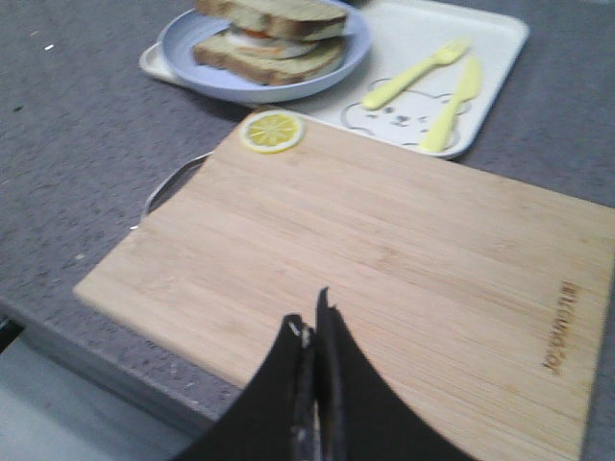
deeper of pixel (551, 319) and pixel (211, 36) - Pixel (211, 36)
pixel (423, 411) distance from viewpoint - 268 mm
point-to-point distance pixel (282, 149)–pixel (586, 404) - 287 mm
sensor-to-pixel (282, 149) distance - 419 mm
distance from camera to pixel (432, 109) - 473 mm
